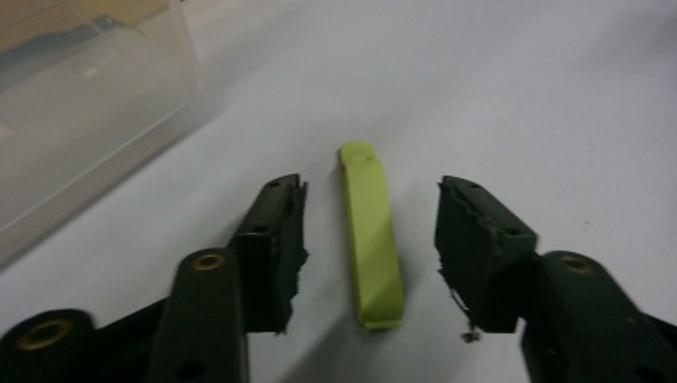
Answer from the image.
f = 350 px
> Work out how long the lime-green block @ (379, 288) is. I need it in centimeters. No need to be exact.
around 7 cm
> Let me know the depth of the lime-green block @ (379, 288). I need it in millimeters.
around 103 mm
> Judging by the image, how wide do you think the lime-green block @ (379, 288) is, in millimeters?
around 13 mm
